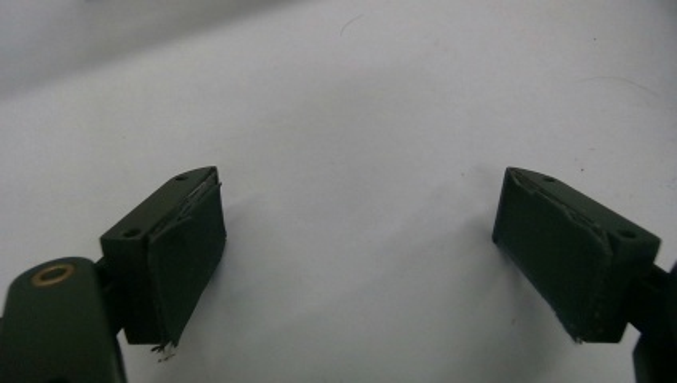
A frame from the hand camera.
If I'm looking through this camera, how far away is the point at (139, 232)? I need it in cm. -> 6.6 cm
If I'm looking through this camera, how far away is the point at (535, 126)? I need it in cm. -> 12.3 cm
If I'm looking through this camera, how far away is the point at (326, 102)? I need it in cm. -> 12.7 cm
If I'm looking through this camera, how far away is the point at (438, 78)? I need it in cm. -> 13.2 cm
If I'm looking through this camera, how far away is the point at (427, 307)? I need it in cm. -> 9.7 cm
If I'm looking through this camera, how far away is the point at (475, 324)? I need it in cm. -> 9.5 cm
